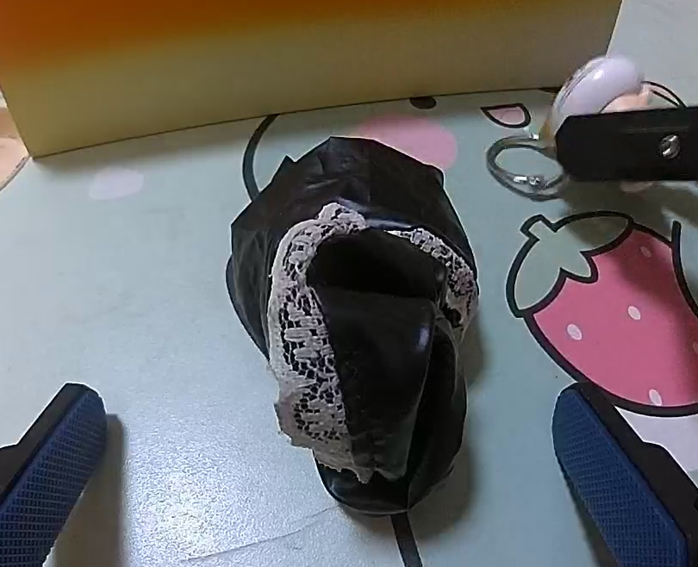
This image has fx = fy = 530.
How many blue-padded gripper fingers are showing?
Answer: Two blue-padded gripper fingers are showing.
Which sits in front relative to the camera, the spot at (441, 40) or the spot at (485, 393)? Tell me briefly.
Answer: the spot at (485, 393)
Please report the distance between the lens and the spot at (656, 327). [inches] Answer in a sentence.
Answer: The depth is 5.2 in.
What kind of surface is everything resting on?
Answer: Everything rests on a smooth, pale surface printed with cartoon fruit.
Would the long cardboard box at (295, 39) be farther from the viewpoint than the crumpled black pouch at (373, 332)?
Answer: Yes
Distance of the pink strawberry at (632, 323) from the lens? [inches] Tell me briefly.
Answer: 5.2 in from the camera.
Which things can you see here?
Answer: black item with lace trim, yellow-orange box, black strap with metal ring, gripper fingers
